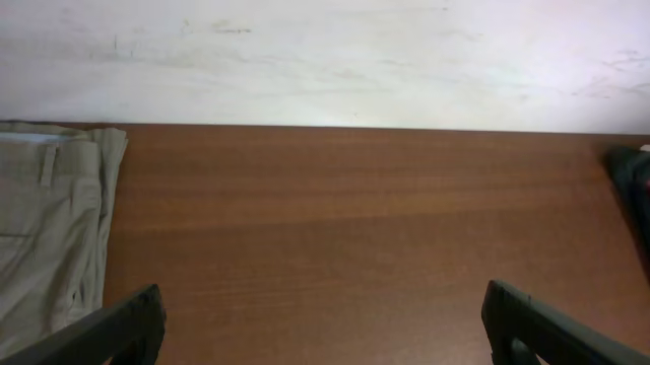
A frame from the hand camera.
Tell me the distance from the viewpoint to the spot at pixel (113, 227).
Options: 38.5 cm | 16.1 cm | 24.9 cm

38.5 cm

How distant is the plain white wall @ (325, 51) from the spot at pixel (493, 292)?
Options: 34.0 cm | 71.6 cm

34.0 cm

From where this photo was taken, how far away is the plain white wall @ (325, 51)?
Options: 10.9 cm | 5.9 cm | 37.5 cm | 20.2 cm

37.5 cm

